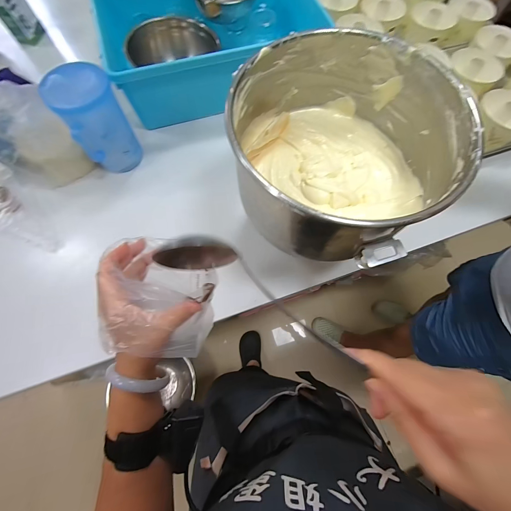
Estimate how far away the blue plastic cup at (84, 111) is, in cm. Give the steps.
Edges: (57, 66), (137, 165)
Real size ≈ 30.5 cm
Apparent size = √((137 − 57)² + (165 − 66)²) = 127 px
Focal length ≈ 250 px
Distance from the camera = focal length × real size / apparent size = 250 × 30.5 / 127 = 60.0 cm
